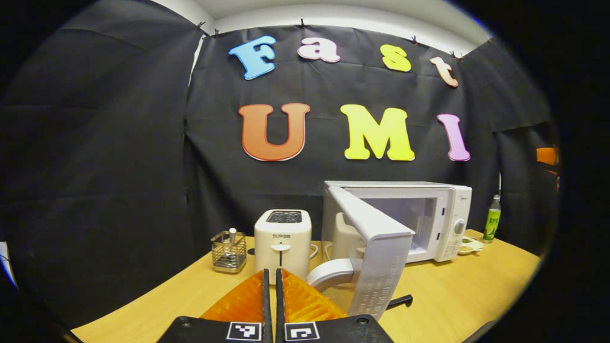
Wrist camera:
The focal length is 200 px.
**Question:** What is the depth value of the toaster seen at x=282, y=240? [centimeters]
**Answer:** 36.4 centimeters or so.

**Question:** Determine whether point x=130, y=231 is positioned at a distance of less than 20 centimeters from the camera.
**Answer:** no

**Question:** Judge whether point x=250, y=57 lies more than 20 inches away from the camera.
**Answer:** yes

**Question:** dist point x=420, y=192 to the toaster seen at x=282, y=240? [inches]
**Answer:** Approximately 14.2 inches.

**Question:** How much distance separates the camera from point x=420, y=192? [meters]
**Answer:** Approximately 0.430 meters.

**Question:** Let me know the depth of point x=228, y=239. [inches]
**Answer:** Around 17.0 inches.

